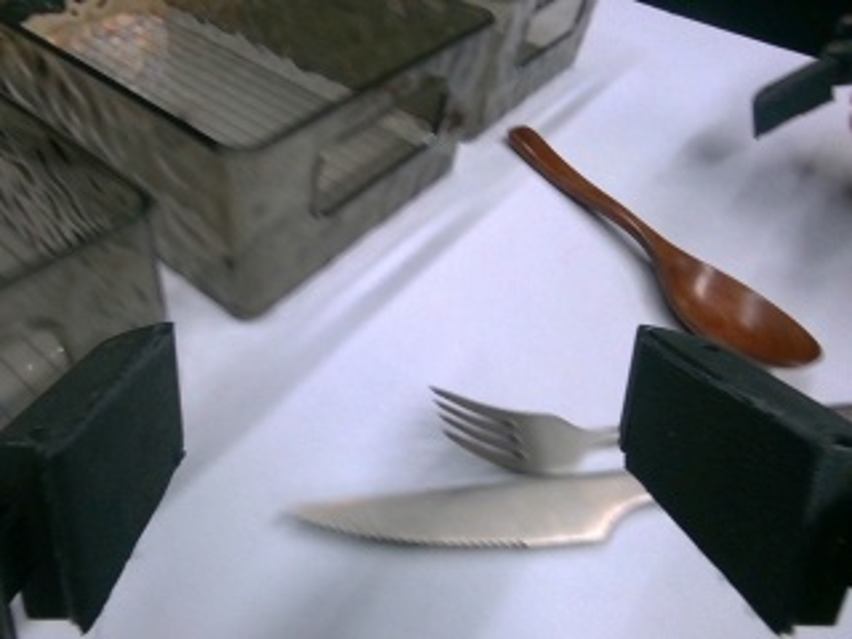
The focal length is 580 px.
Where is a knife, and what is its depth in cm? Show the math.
Position in the image: (544, 512)
Endpoints: (471, 489), (476, 548)
Span in pixels = sqrt((476 - 471)^2 + (548 - 489)^2) = 59 px
Physical span: about 1.7 cm
Distance = focal length * physical span / span in pixels = 580 * 1.7 / 59 = 16.7 cm
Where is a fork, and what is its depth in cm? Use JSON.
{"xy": [528, 443], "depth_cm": 19.1}
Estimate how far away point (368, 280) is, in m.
0.24
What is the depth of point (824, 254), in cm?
27.6
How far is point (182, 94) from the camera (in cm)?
32.4
